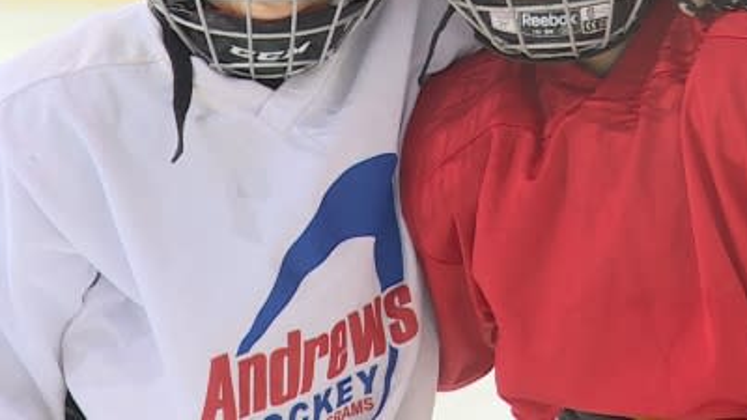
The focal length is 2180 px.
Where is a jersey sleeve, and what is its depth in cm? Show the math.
Position in the image: (445, 243)
Edge pixels: (426, 90), (467, 381)
Size in pixels = √((467 − 426)² + (381 − 90)²) = 294 px
Actual size ≈ 25.7 cm
Depth = focal length × actual size ÷ size in pixels = 2180 × 25.7 ÷ 294 = 190.6 cm
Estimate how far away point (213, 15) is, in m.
1.807
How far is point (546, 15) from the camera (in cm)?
175.2
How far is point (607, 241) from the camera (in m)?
1.750
